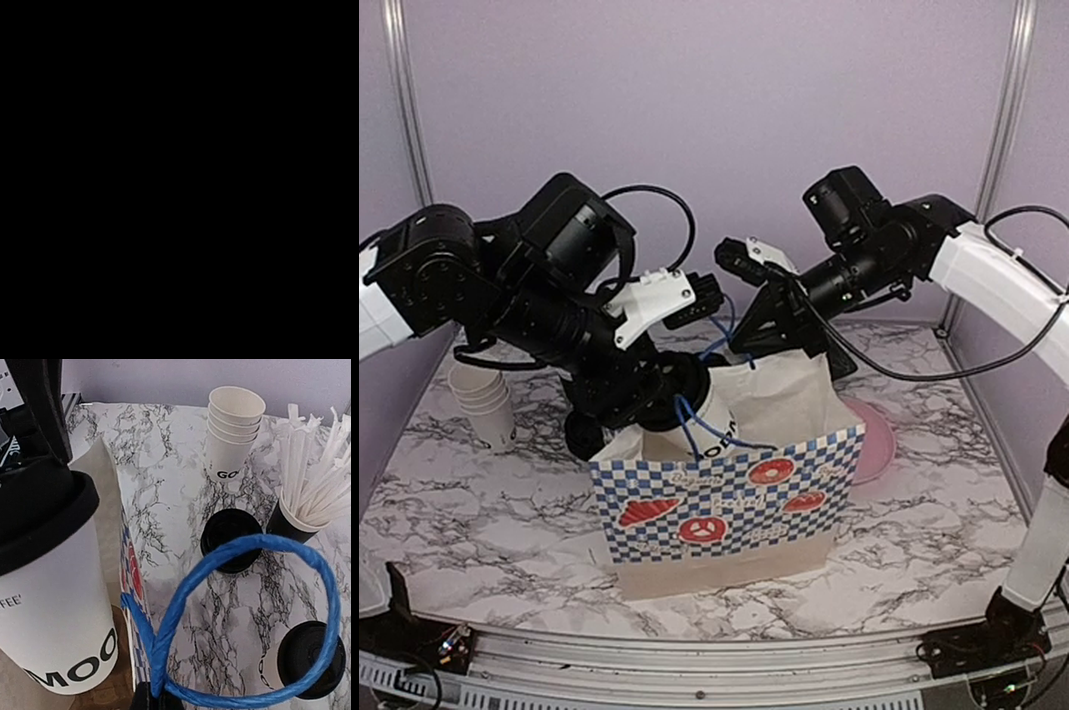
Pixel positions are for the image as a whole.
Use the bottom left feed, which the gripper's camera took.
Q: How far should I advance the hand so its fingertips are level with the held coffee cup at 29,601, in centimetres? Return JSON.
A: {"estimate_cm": 2.2}
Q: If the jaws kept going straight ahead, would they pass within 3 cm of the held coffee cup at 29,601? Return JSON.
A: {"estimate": false}
